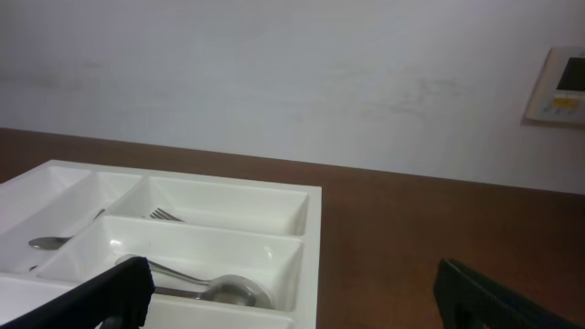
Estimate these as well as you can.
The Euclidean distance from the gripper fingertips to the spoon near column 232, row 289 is 24 centimeters.
